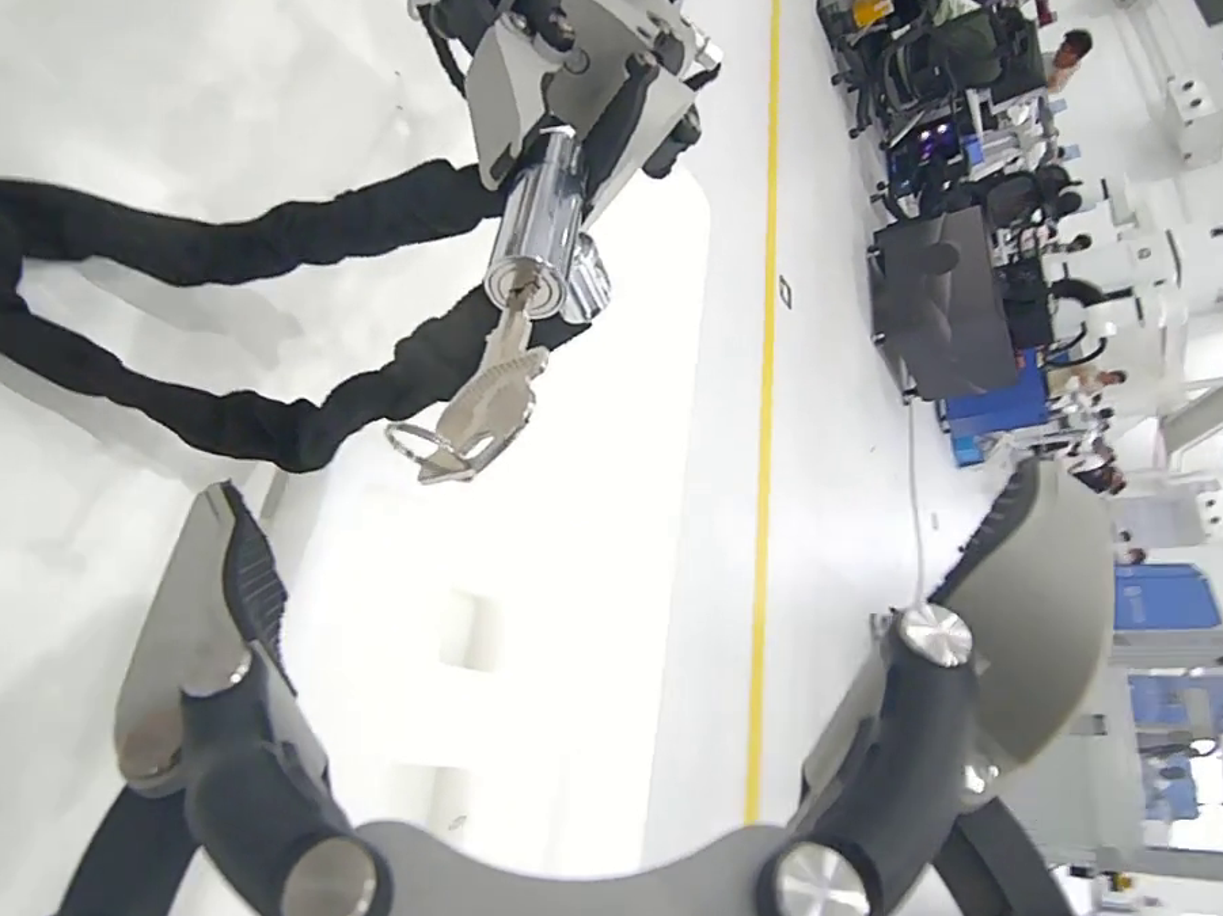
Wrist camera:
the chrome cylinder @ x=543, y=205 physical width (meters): 0.019
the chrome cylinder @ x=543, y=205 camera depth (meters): 0.155
